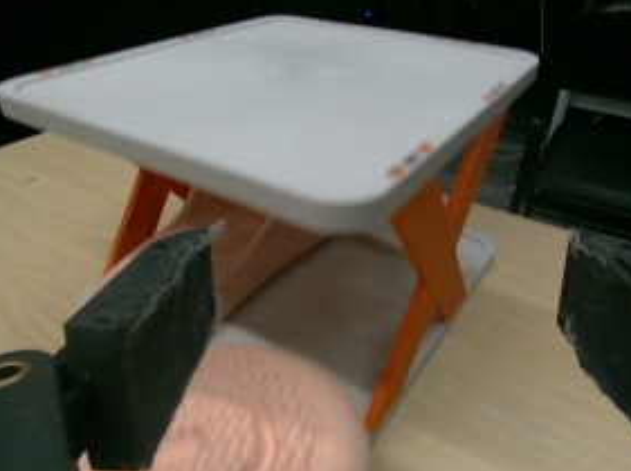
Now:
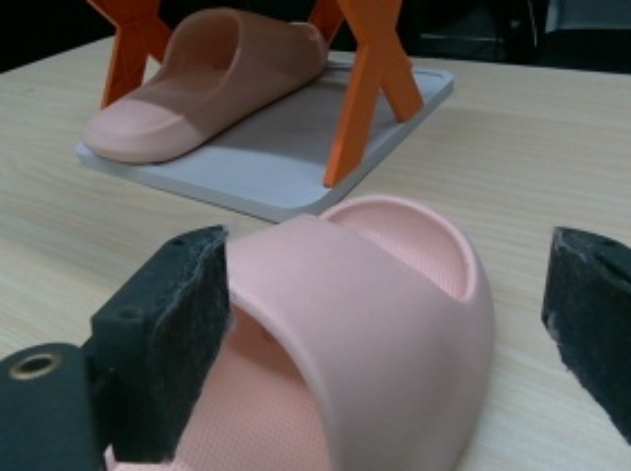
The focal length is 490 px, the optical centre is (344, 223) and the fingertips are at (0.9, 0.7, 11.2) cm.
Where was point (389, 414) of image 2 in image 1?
out of view
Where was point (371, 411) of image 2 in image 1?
out of view
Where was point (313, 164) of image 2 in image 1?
[348, 384]
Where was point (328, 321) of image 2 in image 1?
out of view
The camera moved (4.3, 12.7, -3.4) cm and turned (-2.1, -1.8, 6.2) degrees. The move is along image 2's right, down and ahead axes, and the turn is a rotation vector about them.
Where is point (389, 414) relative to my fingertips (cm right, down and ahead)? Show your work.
In image 1: out of view, so can't triangulate
Depth ~ 13.6 cm
Right of the camera = (x - centre x) * depth / focal length = (389 - 344) * 13.6 / 490 = 1.2 cm
Down from the camera = (y - centre y) * depth / focal length = (414 - 223) * 13.6 / 490 = 5.3 cm
Offset = (right, down, depth) - fingertips = (1.2, 5.3, 13.6) - (0.9, 0.7, 11.2) = (0.3, 4.6, 2.4) cm
Between the fingers? no
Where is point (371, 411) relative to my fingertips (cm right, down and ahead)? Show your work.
In image 1: out of view, so can't triangulate
Depth ~ 12.9 cm
Right of the camera = (x - centre x) * depth / focal length = (371 - 344) * 12.9 / 490 = 0.7 cm
Down from the camera = (y - centre y) * depth / focal length = (411 - 223) * 12.9 / 490 = 4.9 cm
Offset = (right, down, depth) - fingertips = (0.7, 4.9, 12.9) - (0.9, 0.7, 11.2) = (-0.2, 4.2, 1.7) cm
Between the fingers? no
